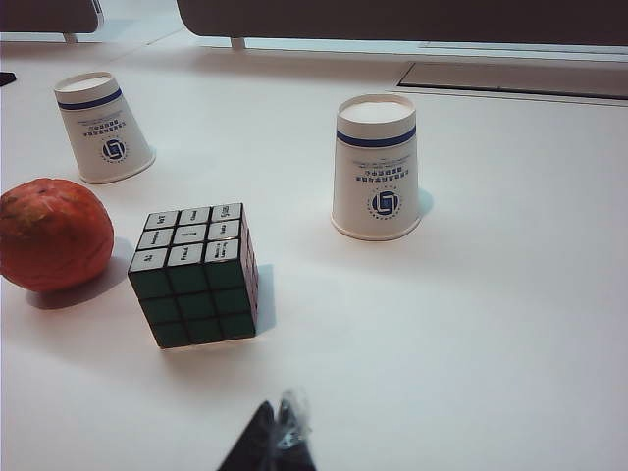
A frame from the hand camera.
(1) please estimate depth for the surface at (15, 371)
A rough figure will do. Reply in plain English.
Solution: The z-distance from the camera to the surface at (15, 371) is 0.26 m.
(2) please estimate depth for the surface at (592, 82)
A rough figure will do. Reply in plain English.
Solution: The z-distance from the camera to the surface at (592, 82) is 0.53 m.
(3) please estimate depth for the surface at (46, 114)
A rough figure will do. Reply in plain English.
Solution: The z-distance from the camera to the surface at (46, 114) is 0.60 m.
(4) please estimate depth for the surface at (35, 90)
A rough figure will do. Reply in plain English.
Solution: The z-distance from the camera to the surface at (35, 90) is 0.68 m.
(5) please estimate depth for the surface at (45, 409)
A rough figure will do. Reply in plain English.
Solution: The z-distance from the camera to the surface at (45, 409) is 0.24 m.
